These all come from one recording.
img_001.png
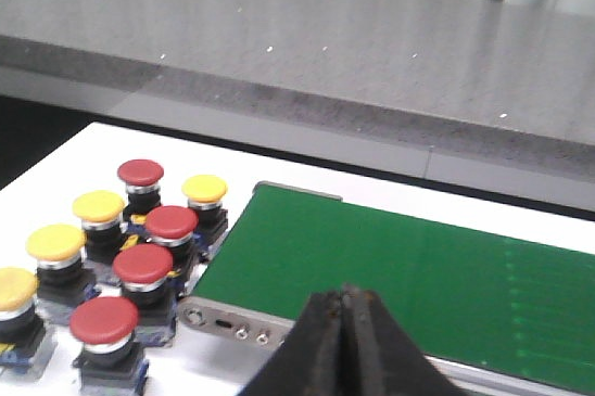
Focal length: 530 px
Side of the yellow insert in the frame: left.
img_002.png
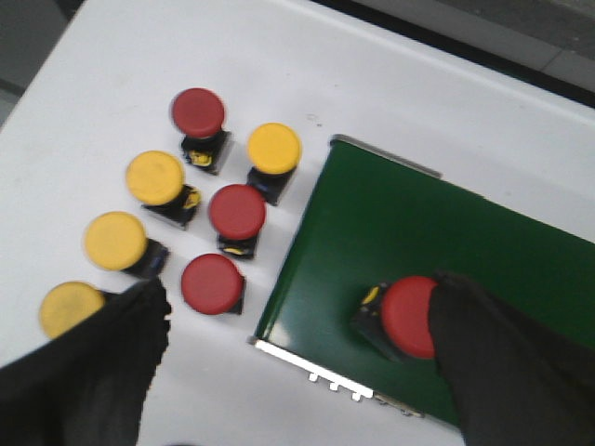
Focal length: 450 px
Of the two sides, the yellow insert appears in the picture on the left.
